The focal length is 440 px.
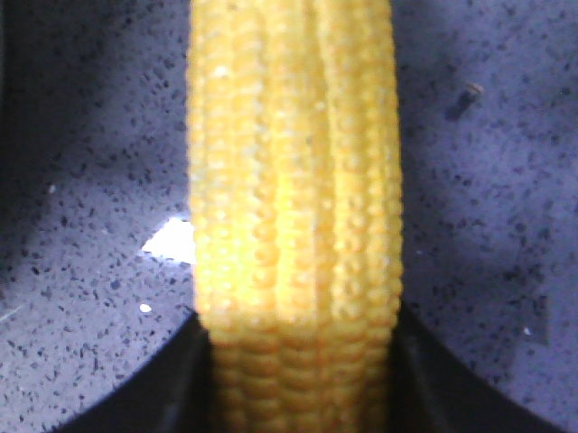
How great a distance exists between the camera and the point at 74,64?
141 millimetres

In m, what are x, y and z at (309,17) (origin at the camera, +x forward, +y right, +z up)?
(0.084, 0.003, 0.036)

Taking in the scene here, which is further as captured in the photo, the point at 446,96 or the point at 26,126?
the point at 26,126

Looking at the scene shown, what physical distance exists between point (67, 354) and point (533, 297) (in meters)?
0.15

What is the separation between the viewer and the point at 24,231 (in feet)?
0.48

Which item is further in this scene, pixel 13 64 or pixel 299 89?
pixel 13 64

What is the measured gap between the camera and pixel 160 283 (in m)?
0.14

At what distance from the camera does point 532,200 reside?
0.403 feet

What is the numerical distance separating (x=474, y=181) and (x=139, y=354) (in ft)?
0.38

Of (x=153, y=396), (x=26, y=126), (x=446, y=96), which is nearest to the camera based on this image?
(x=153, y=396)

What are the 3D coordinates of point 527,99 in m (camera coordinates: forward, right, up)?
(0.121, 0.064, 0.029)

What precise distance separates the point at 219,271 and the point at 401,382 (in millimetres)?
38

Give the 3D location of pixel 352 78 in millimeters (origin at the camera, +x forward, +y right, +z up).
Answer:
(86, 12, 25)

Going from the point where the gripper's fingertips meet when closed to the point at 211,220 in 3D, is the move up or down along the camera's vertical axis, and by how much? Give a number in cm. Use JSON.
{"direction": "up", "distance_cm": 2.9}

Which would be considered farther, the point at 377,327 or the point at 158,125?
the point at 158,125

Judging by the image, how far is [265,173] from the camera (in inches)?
3.29

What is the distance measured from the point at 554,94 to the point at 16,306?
7.01 inches

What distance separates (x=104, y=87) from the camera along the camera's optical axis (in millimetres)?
140

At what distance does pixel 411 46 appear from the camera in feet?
0.41

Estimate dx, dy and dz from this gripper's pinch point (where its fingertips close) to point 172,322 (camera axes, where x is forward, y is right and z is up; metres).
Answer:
(0.025, -0.039, -0.005)

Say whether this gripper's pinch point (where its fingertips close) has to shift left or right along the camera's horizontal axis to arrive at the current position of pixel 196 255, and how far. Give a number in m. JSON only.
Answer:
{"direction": "left", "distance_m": 0.021}

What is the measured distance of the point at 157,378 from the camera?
0.08 metres

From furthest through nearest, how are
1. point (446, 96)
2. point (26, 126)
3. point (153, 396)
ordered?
point (26, 126), point (446, 96), point (153, 396)

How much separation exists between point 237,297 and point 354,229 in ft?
0.09

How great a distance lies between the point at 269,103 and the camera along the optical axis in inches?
3.28

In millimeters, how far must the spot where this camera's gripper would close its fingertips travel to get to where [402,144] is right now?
59

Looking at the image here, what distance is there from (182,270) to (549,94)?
11.7cm
